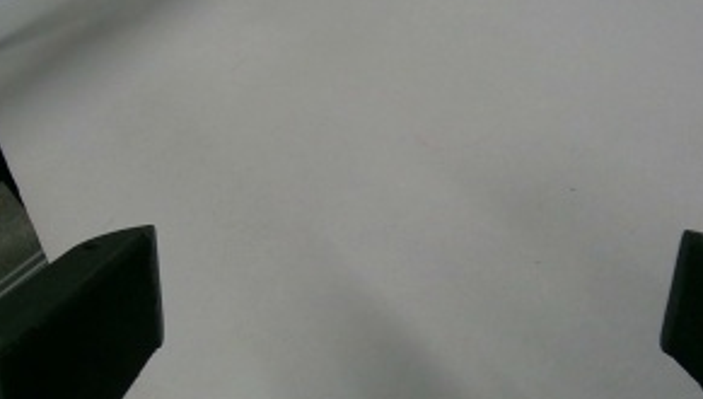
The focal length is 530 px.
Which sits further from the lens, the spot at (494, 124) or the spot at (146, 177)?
The spot at (146, 177).
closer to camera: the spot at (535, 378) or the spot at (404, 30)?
The spot at (535, 378).
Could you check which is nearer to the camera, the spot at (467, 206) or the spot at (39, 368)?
The spot at (39, 368).
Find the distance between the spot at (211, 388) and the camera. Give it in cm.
17.3cm.
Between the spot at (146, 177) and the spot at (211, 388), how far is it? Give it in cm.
12.0cm.
